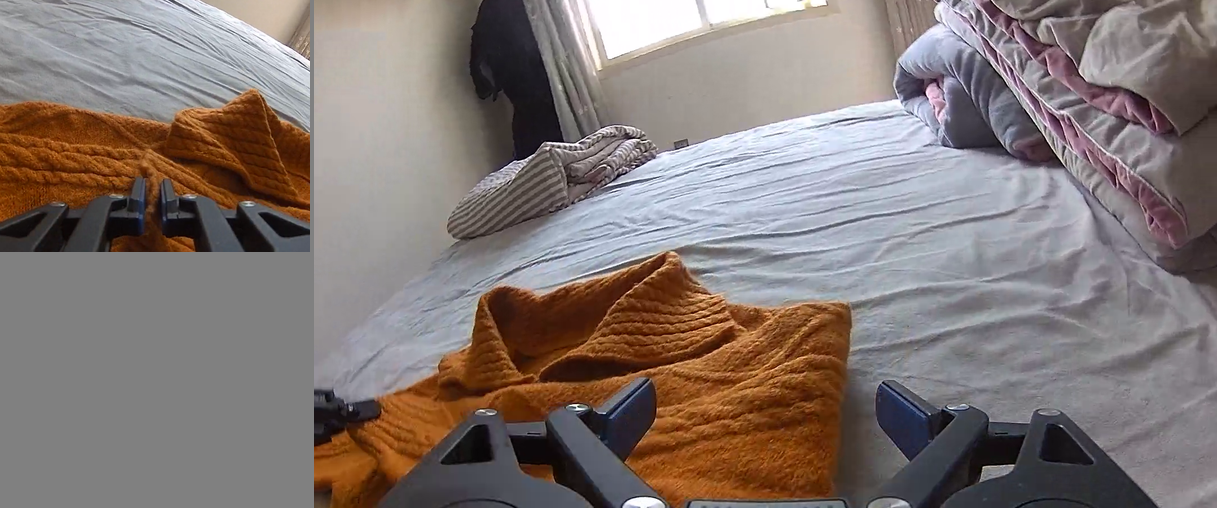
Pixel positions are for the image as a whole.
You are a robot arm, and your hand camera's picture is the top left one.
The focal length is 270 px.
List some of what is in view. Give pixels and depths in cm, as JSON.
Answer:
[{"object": "orange sweater", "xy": [12, 159], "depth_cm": 16.9}, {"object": "collar", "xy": [244, 141], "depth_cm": 25.5}]

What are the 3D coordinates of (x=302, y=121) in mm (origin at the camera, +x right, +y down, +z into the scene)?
(300, -7, 491)

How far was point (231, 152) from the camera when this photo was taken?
0.832ft

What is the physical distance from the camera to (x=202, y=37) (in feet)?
2.094

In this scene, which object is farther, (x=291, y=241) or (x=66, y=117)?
(x=66, y=117)

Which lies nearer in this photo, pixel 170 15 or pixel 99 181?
pixel 99 181

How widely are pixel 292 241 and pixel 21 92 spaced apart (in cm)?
25.0

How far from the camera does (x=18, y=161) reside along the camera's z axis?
170 mm

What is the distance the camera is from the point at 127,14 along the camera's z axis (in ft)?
1.792

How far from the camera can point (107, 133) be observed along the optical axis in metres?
0.228

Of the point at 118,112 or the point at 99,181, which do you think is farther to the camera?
the point at 118,112

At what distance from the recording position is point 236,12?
2.057 m

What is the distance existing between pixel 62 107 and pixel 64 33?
0.197 meters

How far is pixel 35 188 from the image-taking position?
0.538 feet

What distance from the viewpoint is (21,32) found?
31.7cm

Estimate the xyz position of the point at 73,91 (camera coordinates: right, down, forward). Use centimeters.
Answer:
(-8.5, -3.6, 26.9)

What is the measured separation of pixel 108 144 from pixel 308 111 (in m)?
0.536

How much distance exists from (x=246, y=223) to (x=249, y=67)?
0.582 metres
